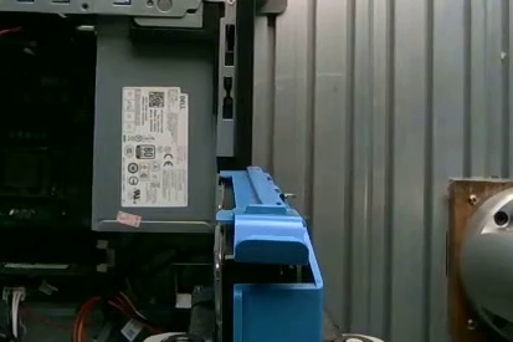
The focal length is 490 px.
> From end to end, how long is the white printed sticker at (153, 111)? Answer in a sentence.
Measured along its longest side, the white printed sticker at (153, 111) is about 7.7 centimeters.
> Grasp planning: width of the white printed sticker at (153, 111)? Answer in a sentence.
The width across the white printed sticker at (153, 111) works out to 4.1 centimeters.
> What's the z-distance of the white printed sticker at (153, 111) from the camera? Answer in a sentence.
The estimated depth of the white printed sticker at (153, 111) from the camera is 31.8 centimeters.
